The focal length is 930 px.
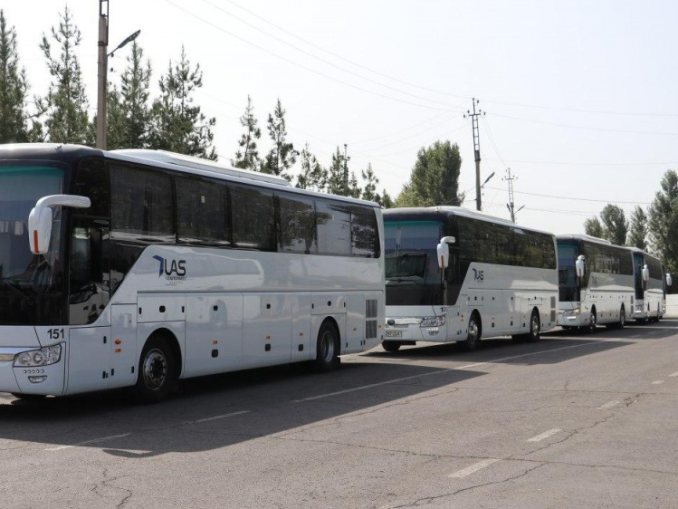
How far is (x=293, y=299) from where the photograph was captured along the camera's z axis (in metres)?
17.2

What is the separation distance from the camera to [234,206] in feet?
50.7

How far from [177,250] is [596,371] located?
9510 millimetres

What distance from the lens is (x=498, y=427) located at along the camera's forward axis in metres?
11.0

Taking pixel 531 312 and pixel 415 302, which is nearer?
pixel 415 302

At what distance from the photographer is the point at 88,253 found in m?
11.8

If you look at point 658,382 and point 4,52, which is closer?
point 658,382

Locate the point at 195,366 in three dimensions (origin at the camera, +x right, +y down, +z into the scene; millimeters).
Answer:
(-2198, 1708, 14136)

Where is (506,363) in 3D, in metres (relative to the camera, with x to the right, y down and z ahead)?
(3.80, 2.48, 21.21)

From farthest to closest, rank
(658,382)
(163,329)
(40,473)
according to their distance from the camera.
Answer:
1. (658,382)
2. (163,329)
3. (40,473)

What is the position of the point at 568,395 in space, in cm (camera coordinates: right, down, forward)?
(356, 218, 1451)

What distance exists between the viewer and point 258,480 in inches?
309

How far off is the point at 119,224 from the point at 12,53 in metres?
16.5

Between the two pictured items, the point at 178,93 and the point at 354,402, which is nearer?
the point at 354,402

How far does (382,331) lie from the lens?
21.0m

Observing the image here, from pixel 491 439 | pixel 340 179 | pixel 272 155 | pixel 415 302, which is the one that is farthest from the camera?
pixel 340 179

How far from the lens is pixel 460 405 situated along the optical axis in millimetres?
13209

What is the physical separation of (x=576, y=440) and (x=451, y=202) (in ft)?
225

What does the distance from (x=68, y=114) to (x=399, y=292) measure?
41.4 feet

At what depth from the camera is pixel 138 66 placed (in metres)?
33.1

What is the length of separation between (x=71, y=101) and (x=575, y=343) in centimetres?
1816

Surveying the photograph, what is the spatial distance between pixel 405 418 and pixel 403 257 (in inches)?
475

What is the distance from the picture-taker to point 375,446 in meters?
9.58
